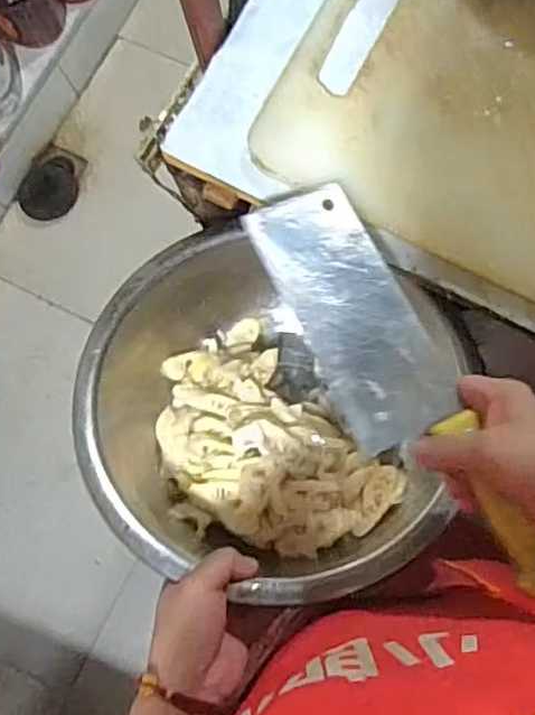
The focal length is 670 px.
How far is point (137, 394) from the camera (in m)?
0.466
